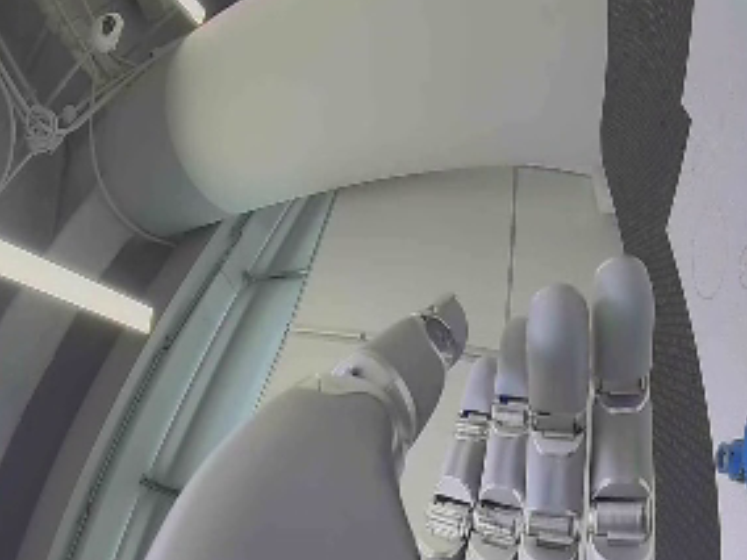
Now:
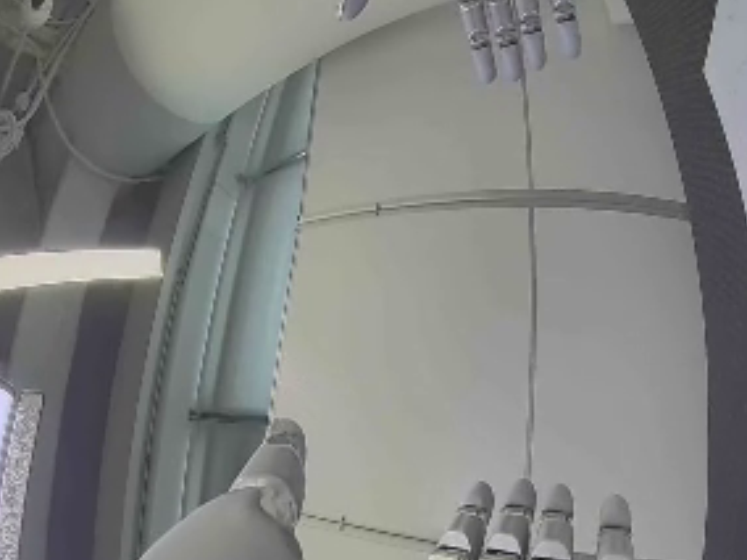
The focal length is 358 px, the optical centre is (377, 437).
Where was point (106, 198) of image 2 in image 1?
[117, 241]
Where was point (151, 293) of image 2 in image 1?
[135, 345]
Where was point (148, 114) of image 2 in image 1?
[176, 178]
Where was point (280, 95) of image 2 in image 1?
[298, 212]
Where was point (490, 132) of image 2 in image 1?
[477, 294]
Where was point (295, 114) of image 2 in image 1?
[308, 233]
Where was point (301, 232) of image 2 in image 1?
[287, 341]
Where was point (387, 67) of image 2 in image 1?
[397, 213]
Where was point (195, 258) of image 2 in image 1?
[185, 332]
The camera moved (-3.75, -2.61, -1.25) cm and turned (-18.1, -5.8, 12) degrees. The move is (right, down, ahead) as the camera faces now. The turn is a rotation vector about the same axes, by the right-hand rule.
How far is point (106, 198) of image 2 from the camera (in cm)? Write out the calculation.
Match in image 1: (117, 241)
Lens distortion: too large to triangulate
Depth by eye ≈ 136.6 cm
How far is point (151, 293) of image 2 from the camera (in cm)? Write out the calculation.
Match in image 1: (135, 345)
Lens distortion: too large to triangulate
Depth by eye ≈ 142.7 cm
